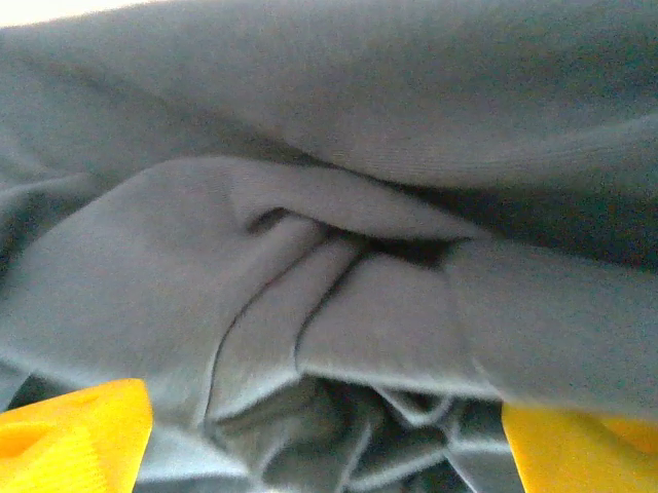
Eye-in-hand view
Question: the depth at the spot at 326,231 in millimetres?
Answer: Around 116 millimeters.

Question: What depth would a depth sensor at the camera report for the spot at 415,228 in millimetres?
Answer: I'd estimate 100 millimeters.

Question: Can you tell if the spot at 156,397 is closer to the camera than the spot at 623,407? (Y/N)
Answer: N

